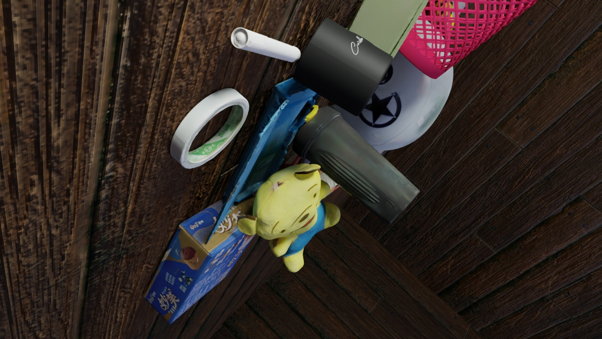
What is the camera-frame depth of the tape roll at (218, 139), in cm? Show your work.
Edges: (176, 160), (241, 95)
True size across the view ≈ 9.5 cm
Apparent size = √((241 − 176)² + (160 − 95)²) = 92 px
Focal length ≈ 430 px
Distance from the camera = focal length × true size / apparent size = 430 × 9.5 / 92 = 44.4 cm
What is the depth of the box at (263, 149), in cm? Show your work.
Edges: (295, 80), (208, 238)
True size across the view ≈ 24.6 cm
Apparent size = √((295 − 208)² + (238 − 80)²) = 180 px
Distance from the camera = focal length × true size / apparent size = 430 × 24.6 / 180 = 58.8 cm
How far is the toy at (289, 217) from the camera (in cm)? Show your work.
Edges: (319, 166), (262, 237)
True size across the view ≈ 14.5 cm
Apparent size = √((319 − 262)² + (237 − 166)²) = 91 px
Distance from the camera = focal length × true size / apparent size = 430 × 14.5 / 91 = 68.5 cm
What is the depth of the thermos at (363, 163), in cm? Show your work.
Edges: (306, 122), (400, 213)
True size across the view ≈ 20.4 cm
Apparent size = √((400 − 306)² + (213 − 122)²) = 131 px
Distance from the camera = focal length × true size / apparent size = 430 × 20.4 / 131 = 67.0 cm
